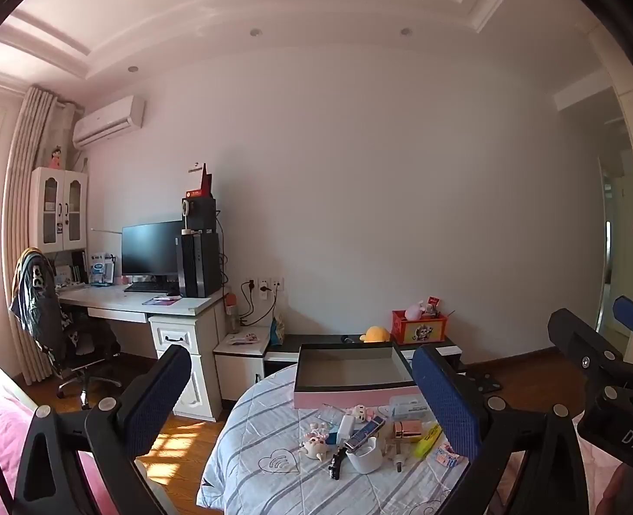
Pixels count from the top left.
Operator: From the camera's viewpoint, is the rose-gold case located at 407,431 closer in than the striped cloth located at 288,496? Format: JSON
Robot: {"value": false}
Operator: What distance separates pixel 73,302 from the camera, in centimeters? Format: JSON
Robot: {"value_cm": 122.8}
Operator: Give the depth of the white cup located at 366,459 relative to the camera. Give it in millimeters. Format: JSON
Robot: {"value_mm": 329}
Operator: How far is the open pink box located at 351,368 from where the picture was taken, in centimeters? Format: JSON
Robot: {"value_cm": 70.4}
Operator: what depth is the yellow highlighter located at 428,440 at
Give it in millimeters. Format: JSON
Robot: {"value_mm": 375}
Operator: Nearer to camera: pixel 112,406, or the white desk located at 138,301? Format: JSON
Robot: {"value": "pixel 112,406"}
